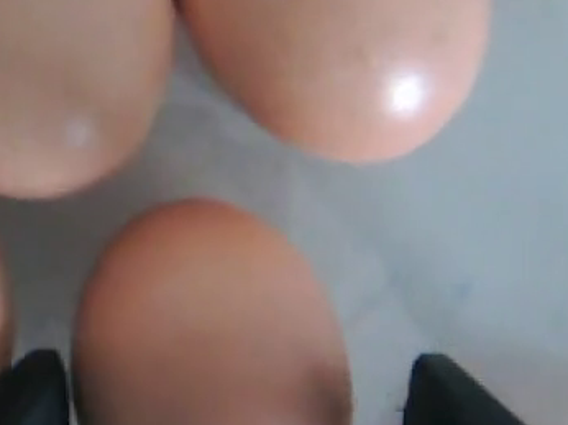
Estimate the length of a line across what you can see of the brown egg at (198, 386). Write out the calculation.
Actual span ≈ 3.9 cm
Opposite edges: (77, 410), (346, 357)
Span in pixels = √((346 - 77)² + (410 - 357)²) = 274 px
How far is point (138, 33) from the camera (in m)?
0.103
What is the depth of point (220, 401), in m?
0.104
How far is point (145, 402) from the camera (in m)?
0.106
